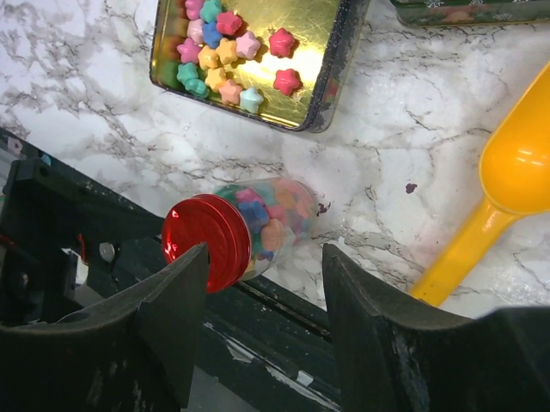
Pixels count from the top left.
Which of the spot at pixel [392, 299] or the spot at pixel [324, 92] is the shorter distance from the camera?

In this photo, of the spot at pixel [392, 299] and the spot at pixel [324, 92], the one closer to the camera is the spot at pixel [392, 299].

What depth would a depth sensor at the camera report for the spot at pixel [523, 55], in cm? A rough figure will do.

The spot at pixel [523, 55] is at a depth of 23 cm.

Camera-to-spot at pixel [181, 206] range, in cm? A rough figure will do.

The spot at pixel [181, 206] lies at roughly 22 cm from the camera.

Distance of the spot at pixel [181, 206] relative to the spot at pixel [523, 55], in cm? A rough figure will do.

The spot at pixel [523, 55] and the spot at pixel [181, 206] sit about 26 cm from each other.

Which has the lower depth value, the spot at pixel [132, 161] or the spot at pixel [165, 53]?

When the spot at pixel [132, 161] and the spot at pixel [165, 53] are compared by distance to the camera, the closer is the spot at pixel [165, 53].

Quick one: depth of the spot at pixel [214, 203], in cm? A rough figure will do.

Seen from the camera, the spot at pixel [214, 203] lies at a depth of 21 cm.

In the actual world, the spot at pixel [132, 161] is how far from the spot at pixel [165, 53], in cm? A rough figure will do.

Going straight from the spot at pixel [132, 161] to the spot at pixel [165, 53] covers 15 cm.

